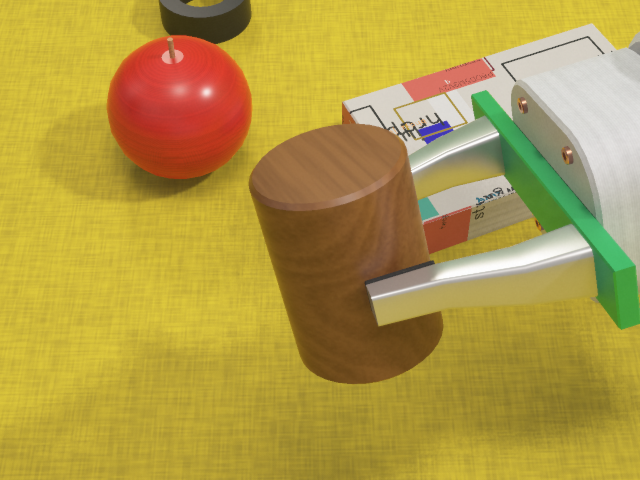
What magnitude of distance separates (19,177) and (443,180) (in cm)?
27.0

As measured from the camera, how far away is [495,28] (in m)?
0.611

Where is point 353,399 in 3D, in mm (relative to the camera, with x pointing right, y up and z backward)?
(14, -66, -463)

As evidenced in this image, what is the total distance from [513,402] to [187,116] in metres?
0.188

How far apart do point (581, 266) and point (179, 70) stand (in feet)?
0.865

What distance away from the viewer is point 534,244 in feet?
0.961

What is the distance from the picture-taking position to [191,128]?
49.9 cm

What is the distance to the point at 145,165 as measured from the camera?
51.7 centimetres

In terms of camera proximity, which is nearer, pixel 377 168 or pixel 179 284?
pixel 377 168

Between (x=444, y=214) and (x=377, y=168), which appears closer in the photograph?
(x=377, y=168)

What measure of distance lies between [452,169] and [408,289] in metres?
0.067

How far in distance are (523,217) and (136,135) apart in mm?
181

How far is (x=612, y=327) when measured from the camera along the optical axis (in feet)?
1.588

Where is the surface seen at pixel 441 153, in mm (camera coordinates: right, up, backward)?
(37, 27, -345)

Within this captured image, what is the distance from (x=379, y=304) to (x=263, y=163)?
0.173ft

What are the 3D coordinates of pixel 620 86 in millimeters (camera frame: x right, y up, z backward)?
(83, 42, -310)

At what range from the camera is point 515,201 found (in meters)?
0.508

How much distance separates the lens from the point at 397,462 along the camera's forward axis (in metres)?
0.444

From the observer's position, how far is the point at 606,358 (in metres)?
0.474

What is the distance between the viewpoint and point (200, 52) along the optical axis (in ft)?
1.671
